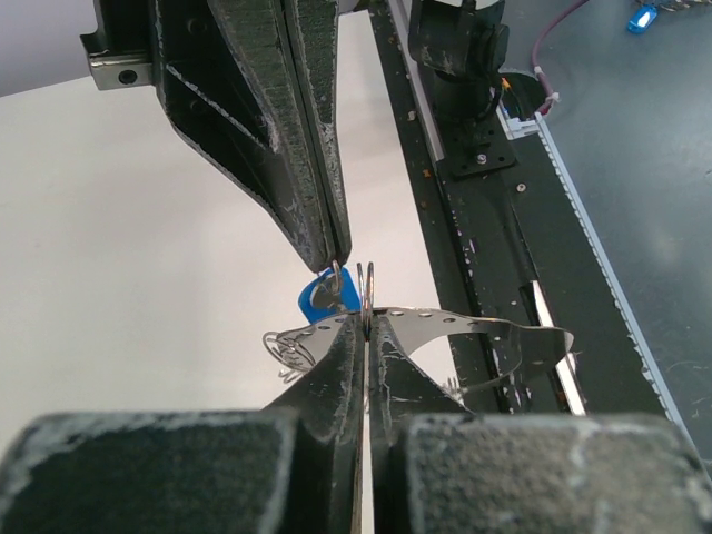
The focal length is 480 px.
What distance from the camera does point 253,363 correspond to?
459mm

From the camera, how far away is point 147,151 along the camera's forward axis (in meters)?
0.63

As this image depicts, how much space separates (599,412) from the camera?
37.7 cm

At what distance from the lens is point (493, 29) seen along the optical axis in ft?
1.41

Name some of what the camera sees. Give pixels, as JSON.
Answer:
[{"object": "blue key", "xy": [325, 298]}]

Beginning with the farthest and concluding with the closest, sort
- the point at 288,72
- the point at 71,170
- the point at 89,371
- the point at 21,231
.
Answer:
the point at 71,170
the point at 21,231
the point at 89,371
the point at 288,72

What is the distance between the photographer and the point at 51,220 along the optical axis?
0.60 metres

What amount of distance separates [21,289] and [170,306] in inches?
7.64

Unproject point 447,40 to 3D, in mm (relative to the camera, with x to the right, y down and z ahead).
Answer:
(85, -208, 436)

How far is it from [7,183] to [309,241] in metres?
0.68

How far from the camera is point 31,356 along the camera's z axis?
509mm

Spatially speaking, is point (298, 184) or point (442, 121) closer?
point (298, 184)

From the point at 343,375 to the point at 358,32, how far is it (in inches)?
26.52

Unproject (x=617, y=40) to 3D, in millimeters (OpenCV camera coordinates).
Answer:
(320, -276, 568)

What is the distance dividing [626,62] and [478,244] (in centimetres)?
30.5

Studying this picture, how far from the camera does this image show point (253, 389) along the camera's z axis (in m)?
0.45

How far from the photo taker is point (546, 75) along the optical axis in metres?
0.56
